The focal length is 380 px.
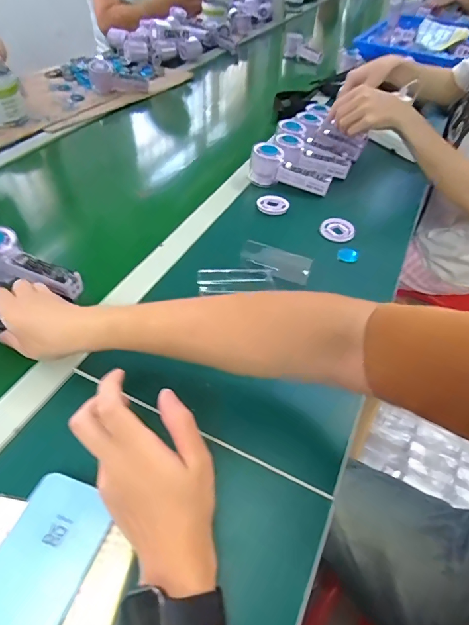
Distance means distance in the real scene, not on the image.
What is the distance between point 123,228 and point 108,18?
1.265 metres

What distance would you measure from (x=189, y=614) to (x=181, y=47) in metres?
1.351

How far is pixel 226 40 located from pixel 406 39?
56.7 cm

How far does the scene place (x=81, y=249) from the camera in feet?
8.241

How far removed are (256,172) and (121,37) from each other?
88.0cm

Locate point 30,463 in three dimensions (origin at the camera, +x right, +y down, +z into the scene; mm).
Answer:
(-206, 152, 382)

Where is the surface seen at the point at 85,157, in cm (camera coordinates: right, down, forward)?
(-89.1, -92.7, 226.3)

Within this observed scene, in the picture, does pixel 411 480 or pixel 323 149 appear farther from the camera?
pixel 411 480

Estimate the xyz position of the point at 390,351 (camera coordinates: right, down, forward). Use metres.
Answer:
(0.113, 0.028, 0.276)

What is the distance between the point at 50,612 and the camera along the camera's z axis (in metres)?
0.276

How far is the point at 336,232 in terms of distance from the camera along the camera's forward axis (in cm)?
61.4

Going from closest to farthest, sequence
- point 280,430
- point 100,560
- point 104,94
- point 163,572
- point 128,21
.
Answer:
1. point 163,572
2. point 100,560
3. point 280,430
4. point 104,94
5. point 128,21

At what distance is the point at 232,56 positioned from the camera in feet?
4.314

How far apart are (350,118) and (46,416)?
2.003 feet

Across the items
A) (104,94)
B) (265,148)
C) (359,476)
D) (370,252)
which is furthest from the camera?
(104,94)

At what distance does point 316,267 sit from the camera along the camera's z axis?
0.794 metres

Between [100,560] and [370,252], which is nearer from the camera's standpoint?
[100,560]

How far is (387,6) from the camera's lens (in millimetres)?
1303

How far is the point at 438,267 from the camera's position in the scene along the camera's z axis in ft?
2.840

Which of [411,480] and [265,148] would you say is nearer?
[265,148]

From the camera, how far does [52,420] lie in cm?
39.7

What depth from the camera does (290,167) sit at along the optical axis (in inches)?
26.55

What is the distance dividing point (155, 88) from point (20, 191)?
1499mm
